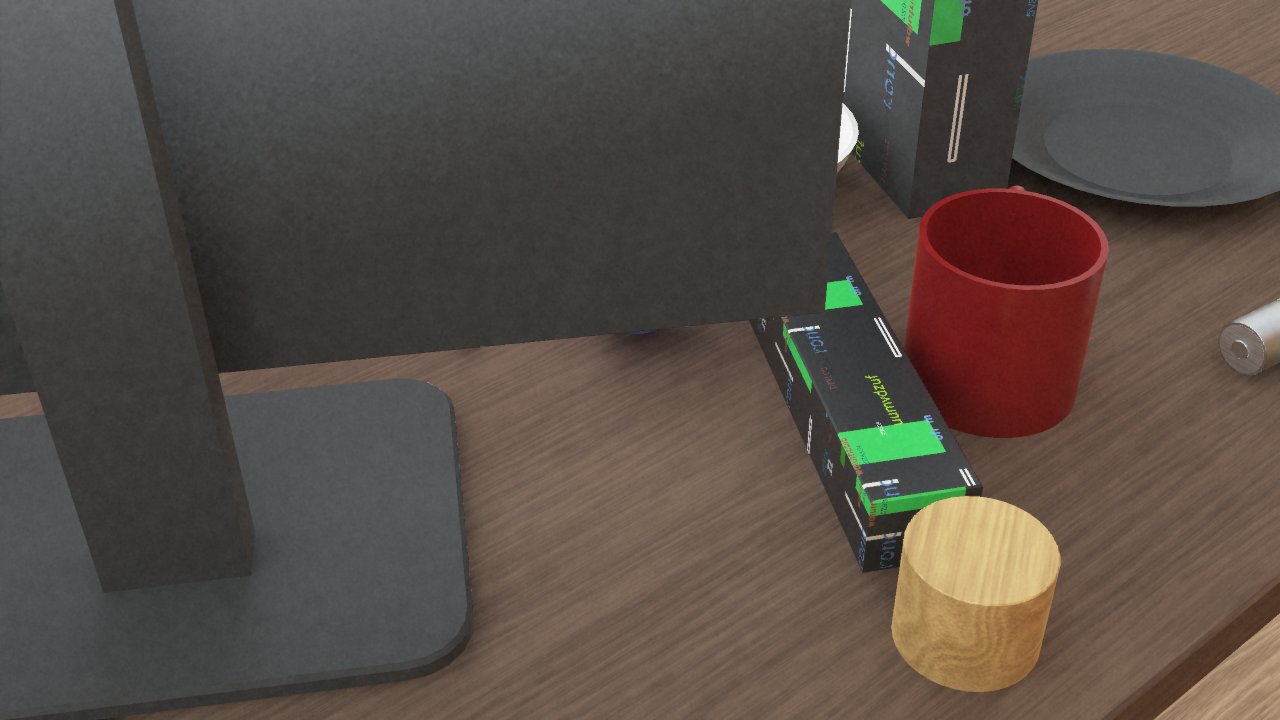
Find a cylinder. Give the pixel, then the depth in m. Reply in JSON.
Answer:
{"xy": [974, 593], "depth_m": 0.507}

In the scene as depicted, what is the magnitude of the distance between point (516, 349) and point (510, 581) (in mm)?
150

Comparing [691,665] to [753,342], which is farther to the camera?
[753,342]

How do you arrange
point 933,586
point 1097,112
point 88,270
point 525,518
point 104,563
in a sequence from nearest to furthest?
1. point 88,270
2. point 933,586
3. point 104,563
4. point 525,518
5. point 1097,112

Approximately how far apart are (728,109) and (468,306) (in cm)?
11.9

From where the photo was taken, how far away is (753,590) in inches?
22.48

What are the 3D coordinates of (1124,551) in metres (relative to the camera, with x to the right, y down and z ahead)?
(0.192, 0.076, 0.586)

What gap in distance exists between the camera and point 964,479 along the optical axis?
564 mm

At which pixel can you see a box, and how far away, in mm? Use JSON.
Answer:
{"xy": [864, 415], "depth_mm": 594}

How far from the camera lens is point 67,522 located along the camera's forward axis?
23.21 inches

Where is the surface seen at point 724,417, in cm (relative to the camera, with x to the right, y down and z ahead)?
(3.7, 2.5, 65.4)

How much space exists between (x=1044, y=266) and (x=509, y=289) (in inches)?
10.39

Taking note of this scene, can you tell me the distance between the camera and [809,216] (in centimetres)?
53.8

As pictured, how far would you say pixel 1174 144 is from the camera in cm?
83.4

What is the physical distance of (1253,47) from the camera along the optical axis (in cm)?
93.9

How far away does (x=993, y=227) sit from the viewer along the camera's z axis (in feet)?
2.178

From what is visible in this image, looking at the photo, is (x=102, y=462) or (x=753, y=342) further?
(x=753, y=342)

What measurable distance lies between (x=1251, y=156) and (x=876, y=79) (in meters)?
0.217

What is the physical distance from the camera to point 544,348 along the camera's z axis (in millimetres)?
694
